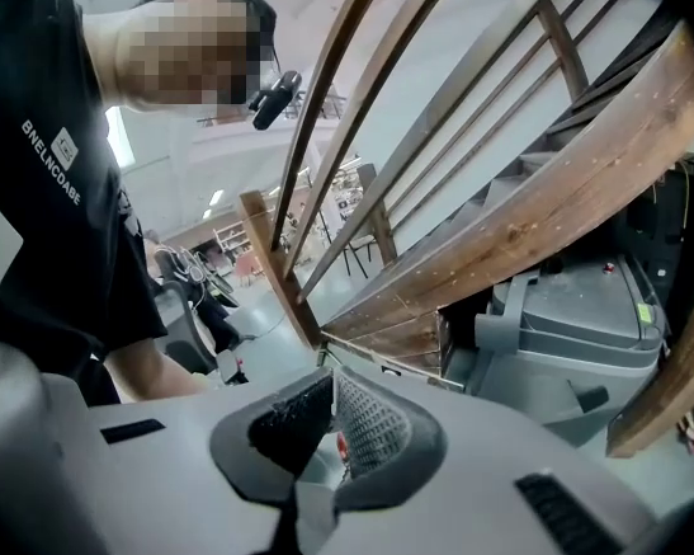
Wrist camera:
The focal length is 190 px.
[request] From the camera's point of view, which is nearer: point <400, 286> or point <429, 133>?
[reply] point <429, 133>
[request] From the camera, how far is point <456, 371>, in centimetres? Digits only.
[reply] 96.2
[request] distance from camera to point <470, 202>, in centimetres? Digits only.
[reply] 143.6
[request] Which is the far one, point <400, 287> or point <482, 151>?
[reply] point <482, 151>
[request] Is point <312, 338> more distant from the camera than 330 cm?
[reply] no
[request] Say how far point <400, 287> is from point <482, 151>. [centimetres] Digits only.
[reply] 154.6
